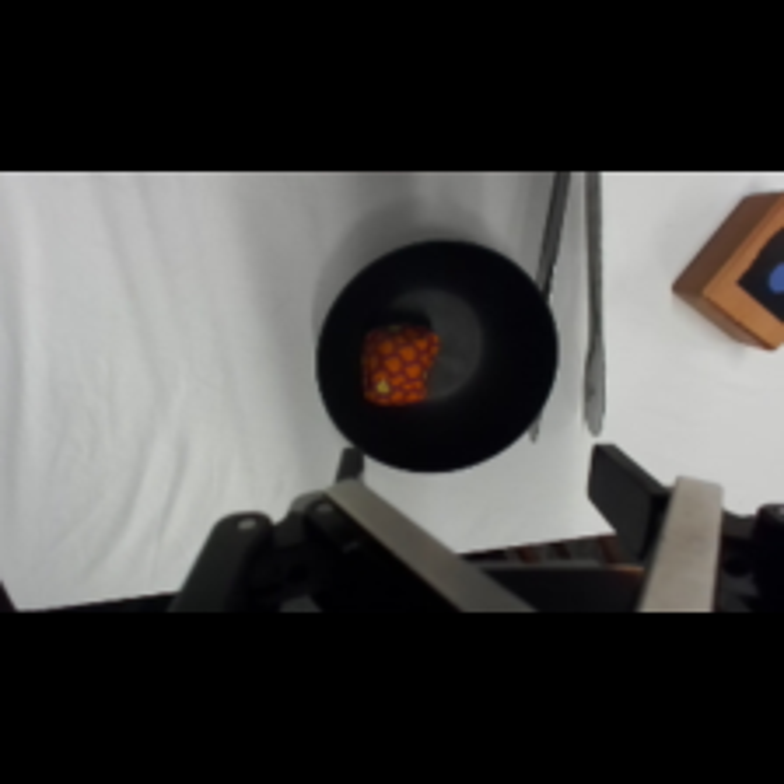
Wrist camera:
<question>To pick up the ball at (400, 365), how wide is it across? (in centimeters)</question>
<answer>5.6 centimeters</answer>
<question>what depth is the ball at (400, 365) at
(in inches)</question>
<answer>13.1 inches</answer>
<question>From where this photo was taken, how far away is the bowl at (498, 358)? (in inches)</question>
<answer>13.9 inches</answer>
